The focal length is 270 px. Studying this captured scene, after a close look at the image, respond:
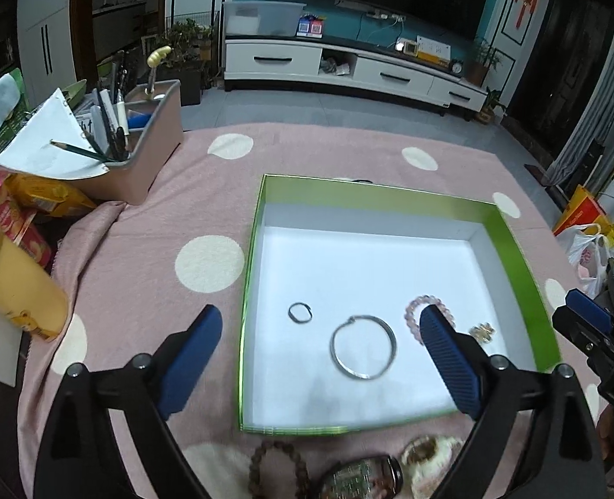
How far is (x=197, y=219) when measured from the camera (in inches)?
11.24

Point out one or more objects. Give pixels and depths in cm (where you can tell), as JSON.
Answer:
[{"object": "thin silver bangle", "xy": [363, 353]}, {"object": "pink dotted cloth", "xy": [146, 236], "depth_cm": 26.1}, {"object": "small dark ring", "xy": [300, 312]}, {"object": "green-walled box", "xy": [521, 257], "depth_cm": 21.9}, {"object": "oval pendant", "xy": [358, 484]}, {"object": "brown bead bracelet", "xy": [279, 478]}]

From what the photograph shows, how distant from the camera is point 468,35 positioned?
1302 mm

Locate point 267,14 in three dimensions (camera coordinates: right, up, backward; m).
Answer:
(-0.254, 1.362, -1.087)

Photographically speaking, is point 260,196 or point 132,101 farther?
point 132,101

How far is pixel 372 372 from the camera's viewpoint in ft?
0.685

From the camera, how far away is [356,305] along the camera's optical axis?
246 millimetres

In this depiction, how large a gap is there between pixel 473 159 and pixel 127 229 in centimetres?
62.9

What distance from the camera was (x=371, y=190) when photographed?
0.808ft

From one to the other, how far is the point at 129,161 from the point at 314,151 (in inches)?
10.47

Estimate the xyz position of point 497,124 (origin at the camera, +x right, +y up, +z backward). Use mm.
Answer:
(2018, 1303, -2052)

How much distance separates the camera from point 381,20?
1340mm

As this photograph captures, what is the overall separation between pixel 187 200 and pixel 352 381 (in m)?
0.271

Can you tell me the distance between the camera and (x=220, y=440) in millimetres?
161

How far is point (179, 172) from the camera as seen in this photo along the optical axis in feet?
1.076

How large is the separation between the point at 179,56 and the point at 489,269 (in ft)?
6.215

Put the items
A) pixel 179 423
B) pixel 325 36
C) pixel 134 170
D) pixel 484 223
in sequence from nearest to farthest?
pixel 179 423, pixel 134 170, pixel 484 223, pixel 325 36

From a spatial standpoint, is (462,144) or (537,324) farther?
(462,144)
